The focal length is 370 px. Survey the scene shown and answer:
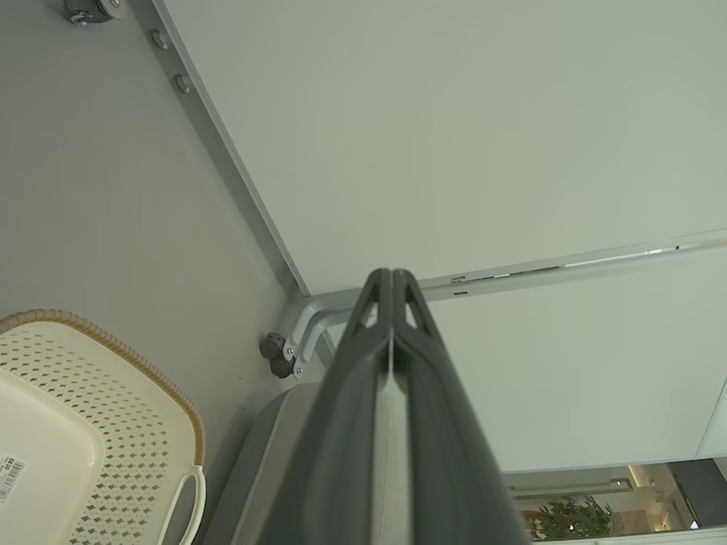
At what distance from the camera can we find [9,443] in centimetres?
40.5

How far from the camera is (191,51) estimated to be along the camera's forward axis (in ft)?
2.216

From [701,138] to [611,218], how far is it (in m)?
0.215

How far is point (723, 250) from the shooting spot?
789mm

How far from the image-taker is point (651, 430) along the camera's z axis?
1.228m

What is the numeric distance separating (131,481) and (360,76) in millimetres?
716

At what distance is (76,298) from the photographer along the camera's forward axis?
510mm

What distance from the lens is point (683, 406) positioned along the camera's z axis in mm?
1136

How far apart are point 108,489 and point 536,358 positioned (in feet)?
3.374

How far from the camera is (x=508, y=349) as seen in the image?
3.492 feet

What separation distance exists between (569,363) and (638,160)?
2.056 ft

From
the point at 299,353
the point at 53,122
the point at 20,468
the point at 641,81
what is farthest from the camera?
the point at 299,353

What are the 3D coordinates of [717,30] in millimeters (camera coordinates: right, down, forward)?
(589, -404, 546)

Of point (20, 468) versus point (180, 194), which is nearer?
point (20, 468)

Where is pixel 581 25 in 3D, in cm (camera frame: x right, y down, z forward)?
(36.0, -40.8, 56.9)

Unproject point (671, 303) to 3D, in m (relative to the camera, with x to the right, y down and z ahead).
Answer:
(0.793, 0.082, 0.903)

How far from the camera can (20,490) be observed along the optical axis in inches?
16.02

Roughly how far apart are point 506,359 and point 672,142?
684 millimetres

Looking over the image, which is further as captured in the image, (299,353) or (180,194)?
(299,353)

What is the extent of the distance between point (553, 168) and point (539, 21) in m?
0.273

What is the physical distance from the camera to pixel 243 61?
2.214 feet

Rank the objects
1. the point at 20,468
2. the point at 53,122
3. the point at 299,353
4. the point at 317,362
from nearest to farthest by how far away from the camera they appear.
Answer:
1. the point at 20,468
2. the point at 53,122
3. the point at 299,353
4. the point at 317,362

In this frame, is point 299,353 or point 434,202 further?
point 299,353
